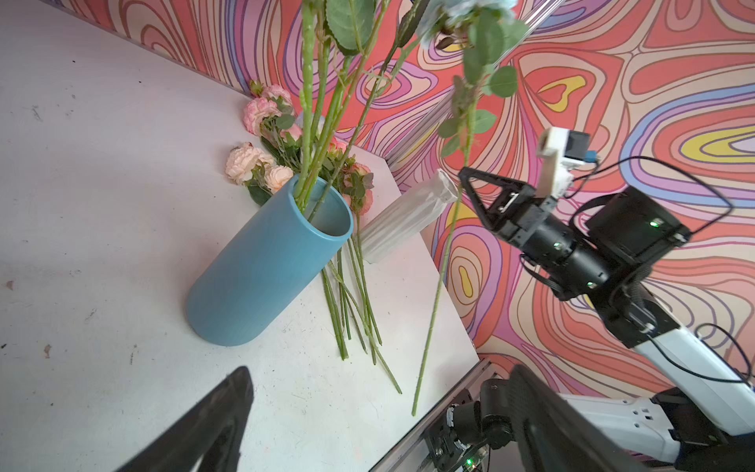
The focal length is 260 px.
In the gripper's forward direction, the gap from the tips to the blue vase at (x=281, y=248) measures 0.130 m.
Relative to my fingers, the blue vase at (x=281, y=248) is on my left.
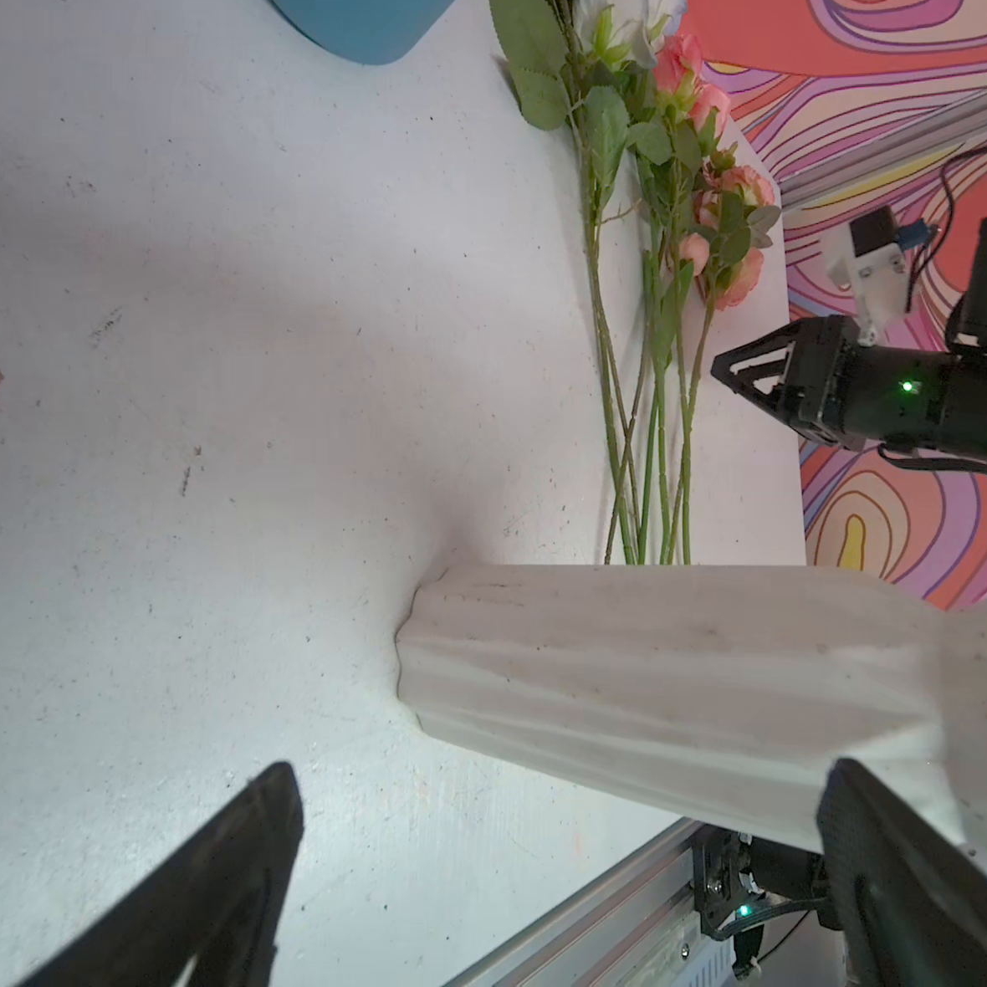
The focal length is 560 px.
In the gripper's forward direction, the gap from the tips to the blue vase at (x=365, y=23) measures 0.248 m.
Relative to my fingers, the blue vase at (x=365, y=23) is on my left.
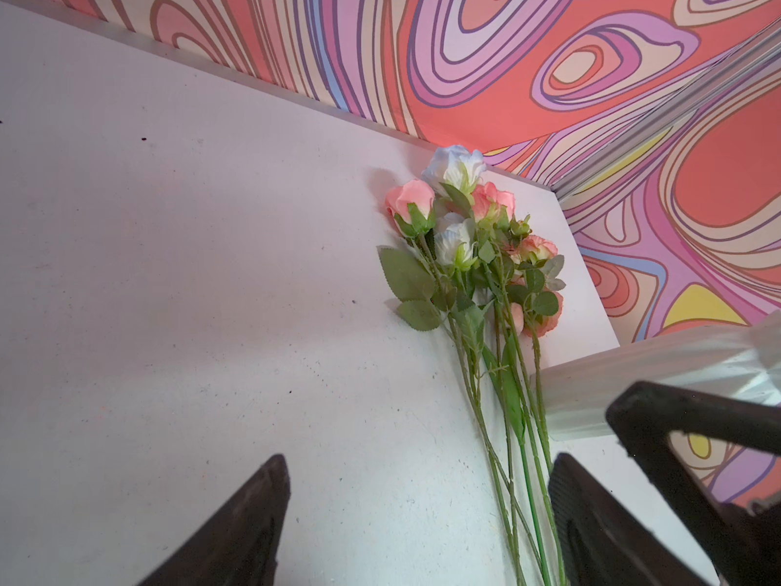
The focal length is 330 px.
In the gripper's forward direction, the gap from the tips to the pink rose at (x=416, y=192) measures 0.304 m.
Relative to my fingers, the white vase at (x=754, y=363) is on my right.
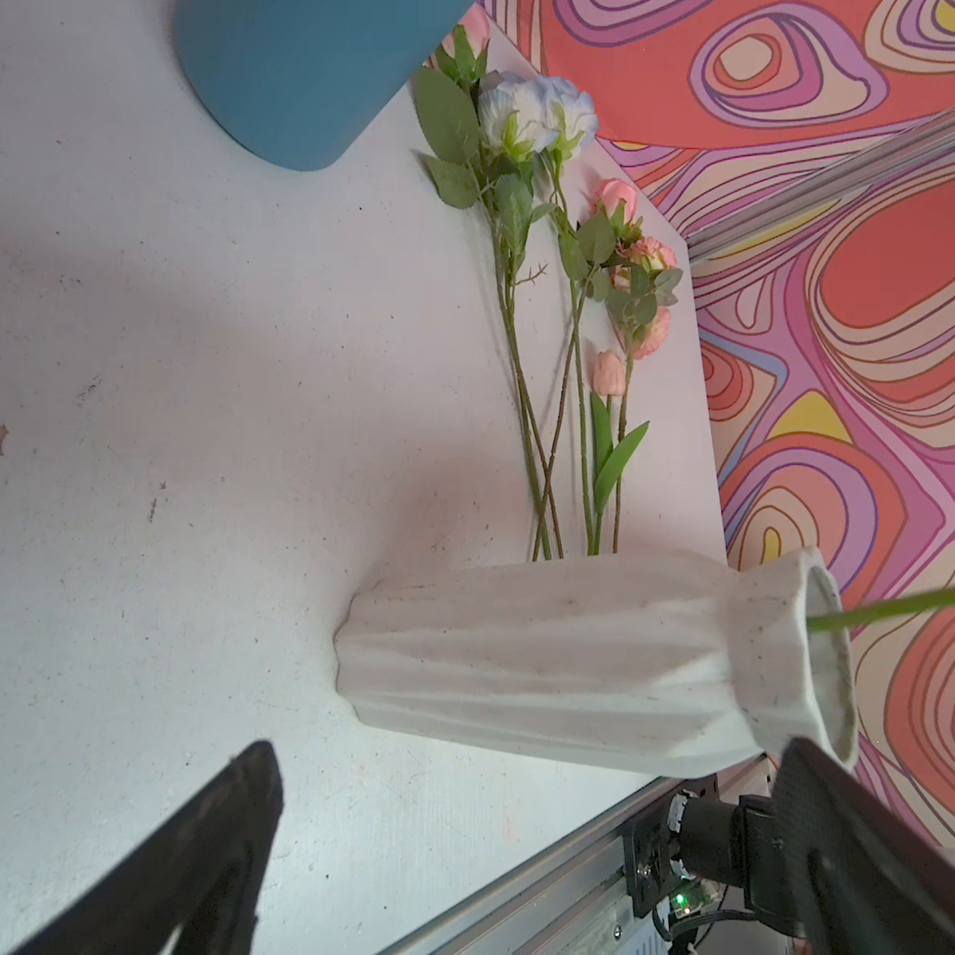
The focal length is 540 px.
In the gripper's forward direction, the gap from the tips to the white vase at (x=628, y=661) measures 0.072 m.
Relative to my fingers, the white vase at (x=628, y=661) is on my right.
